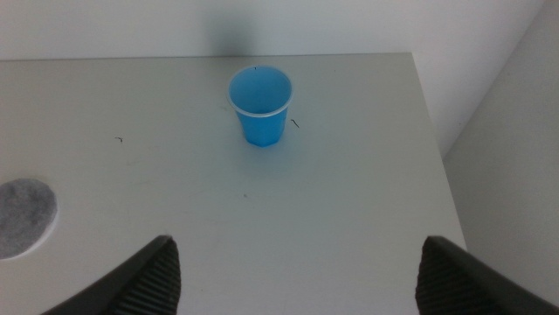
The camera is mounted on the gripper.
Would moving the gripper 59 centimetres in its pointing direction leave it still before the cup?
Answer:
No.
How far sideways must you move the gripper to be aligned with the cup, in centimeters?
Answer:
3.1 to the left
